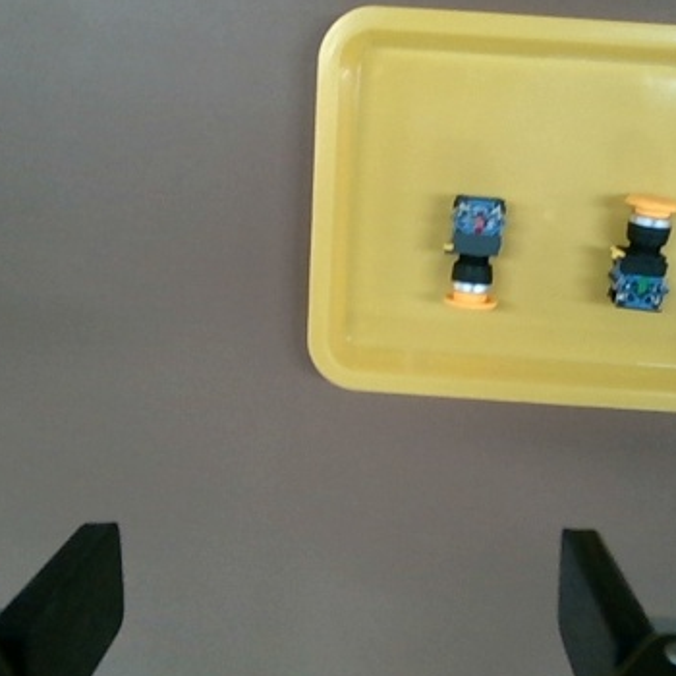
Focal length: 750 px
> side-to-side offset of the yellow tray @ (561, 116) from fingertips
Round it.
Right by 13 centimeters.
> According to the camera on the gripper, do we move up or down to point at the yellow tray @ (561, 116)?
Up.
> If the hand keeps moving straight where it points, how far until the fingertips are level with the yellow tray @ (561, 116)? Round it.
Roughly 37 centimeters.
